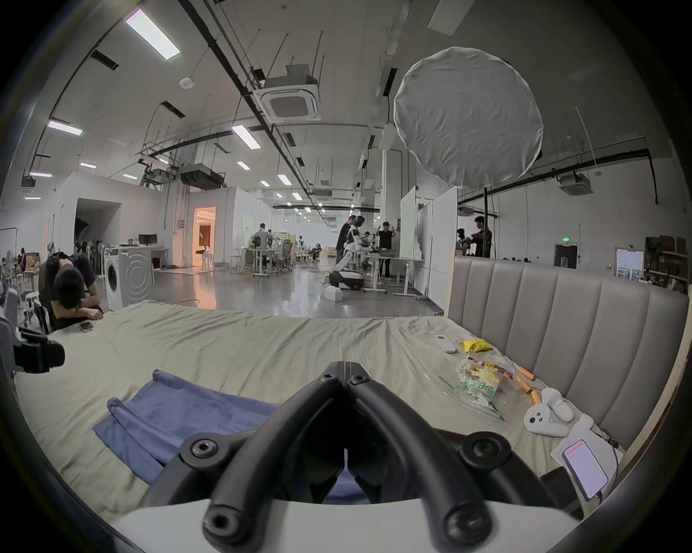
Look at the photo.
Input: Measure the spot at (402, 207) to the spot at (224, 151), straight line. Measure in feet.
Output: 21.1
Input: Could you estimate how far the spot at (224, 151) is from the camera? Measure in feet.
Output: 18.2
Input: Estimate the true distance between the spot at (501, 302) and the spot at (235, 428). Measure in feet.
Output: 3.0
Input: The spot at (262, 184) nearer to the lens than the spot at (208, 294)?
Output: no
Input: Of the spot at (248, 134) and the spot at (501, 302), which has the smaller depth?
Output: spot at (501, 302)
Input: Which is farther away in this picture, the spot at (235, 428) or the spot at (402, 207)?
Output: spot at (402, 207)
